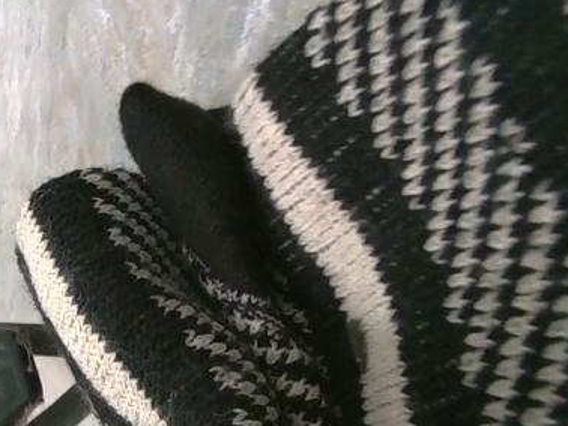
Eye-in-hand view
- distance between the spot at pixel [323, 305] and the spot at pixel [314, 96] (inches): 1.4
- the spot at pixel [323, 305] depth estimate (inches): 4.0
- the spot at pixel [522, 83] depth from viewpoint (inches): 2.9
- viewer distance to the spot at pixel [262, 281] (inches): 4.1
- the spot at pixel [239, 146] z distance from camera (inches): 4.7
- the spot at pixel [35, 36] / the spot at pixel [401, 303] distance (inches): 11.0
